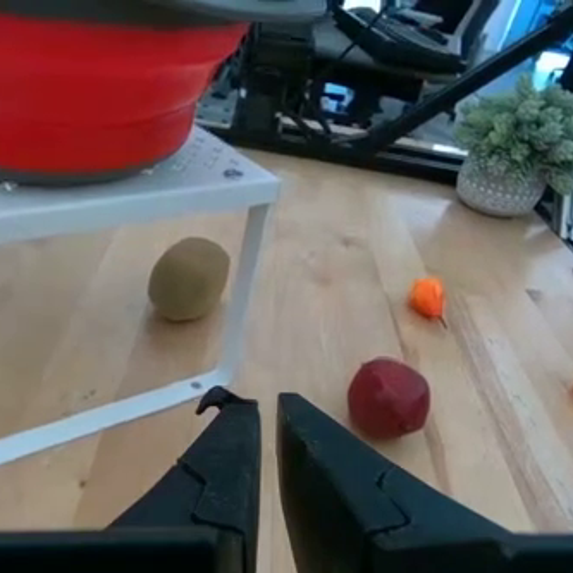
Q1. Does moving the dark red ball-shaped toy fruit at column 389, row 388 a short way to the left in the image take it farther from the olive-brown oval toy fruit at column 186, row 283?
A1. No

Q2. Should a gripper that must stay clear of the dark red ball-shaped toy fruit at column 389, row 388 avoid moving right from the olive-brown oval toy fruit at column 186, row 283, as seen by the camera?
A2. Yes

Q3. If a horizontal line sweeps down the photo from its top edge, which would it touch first, the olive-brown oval toy fruit at column 186, row 283 or the dark red ball-shaped toy fruit at column 389, row 388?
A3. The olive-brown oval toy fruit

